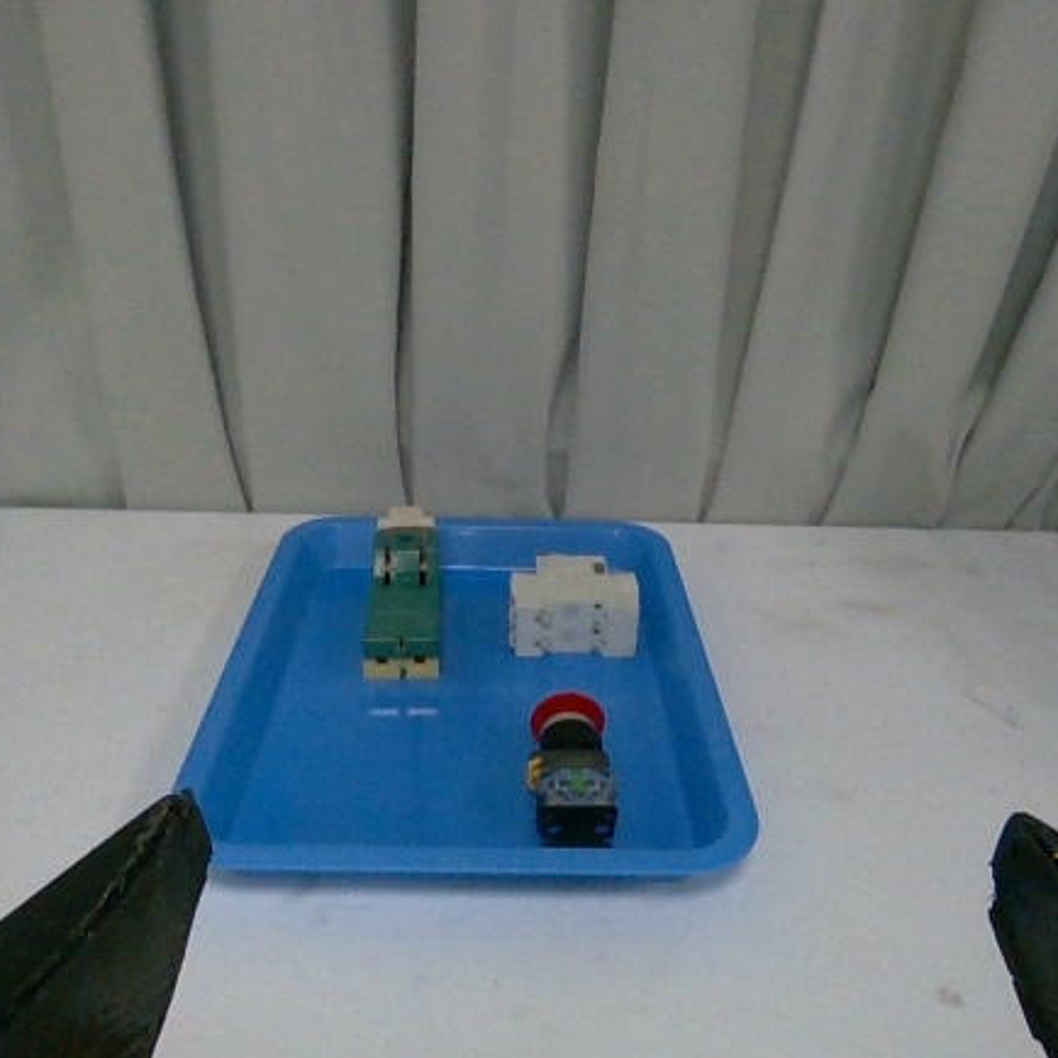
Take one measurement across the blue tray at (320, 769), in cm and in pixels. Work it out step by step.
Real span ≈ 25.7 cm
Opposite edges: (214, 693), (719, 702)
Span in pixels = sqrt((719 - 214)^2 + (702 - 693)^2) = 505 px
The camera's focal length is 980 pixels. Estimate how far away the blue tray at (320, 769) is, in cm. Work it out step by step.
Distance = focal length * real span / span in pixels = 980 * 25.7 / 505 = 49.9 cm
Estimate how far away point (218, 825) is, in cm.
44.3
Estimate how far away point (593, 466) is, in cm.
71.2
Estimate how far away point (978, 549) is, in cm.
72.1
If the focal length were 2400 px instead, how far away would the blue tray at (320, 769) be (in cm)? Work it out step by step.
Distance = focal length * real span / span in pixels = 2400 * 25.7 / 505 = 122.1 cm
